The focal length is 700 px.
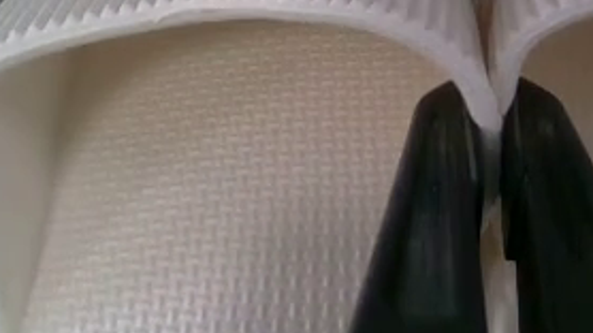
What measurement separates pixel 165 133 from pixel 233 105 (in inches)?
0.86

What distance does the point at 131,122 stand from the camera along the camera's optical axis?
0.219 metres

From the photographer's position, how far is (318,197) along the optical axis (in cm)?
19.7

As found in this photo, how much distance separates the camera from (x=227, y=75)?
0.683ft

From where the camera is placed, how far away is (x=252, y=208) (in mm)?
202

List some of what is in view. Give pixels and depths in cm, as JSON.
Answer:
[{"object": "white slippers", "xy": [188, 184], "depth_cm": 21.0}]

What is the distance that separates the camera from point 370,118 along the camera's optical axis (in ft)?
0.637

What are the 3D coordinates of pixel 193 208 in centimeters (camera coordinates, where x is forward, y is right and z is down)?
(20.7, -2.8, 1.1)

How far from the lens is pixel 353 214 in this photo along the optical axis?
7.55 inches

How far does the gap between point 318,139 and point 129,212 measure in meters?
0.058

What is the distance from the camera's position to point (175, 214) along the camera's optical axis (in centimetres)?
20.7

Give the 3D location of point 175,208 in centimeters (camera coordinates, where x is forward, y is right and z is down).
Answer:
(20.8, -3.3, 1.1)

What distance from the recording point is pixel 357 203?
192mm
